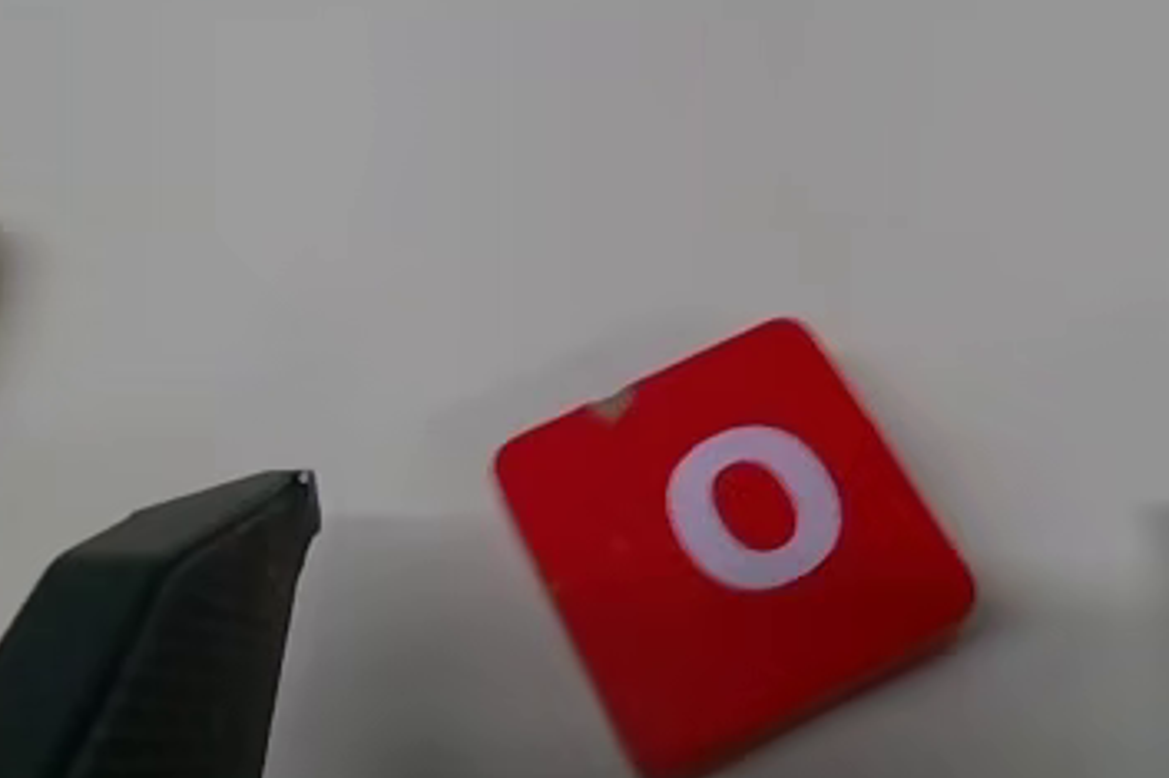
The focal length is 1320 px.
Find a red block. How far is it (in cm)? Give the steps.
Position in the image: (746, 564)
Edge pixels: (655, 376), (820, 707)
Span in pixels = sqrt((820 - 655)^2 + (707 - 376)^2) = 370 px
True span ≈ 3.1 cm
Depth = focal length * true span / span in pixels = 1320 * 3.1 / 370 = 11.1 cm
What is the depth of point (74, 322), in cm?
12.8
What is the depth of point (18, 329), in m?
0.127
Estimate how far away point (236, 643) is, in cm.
8.4
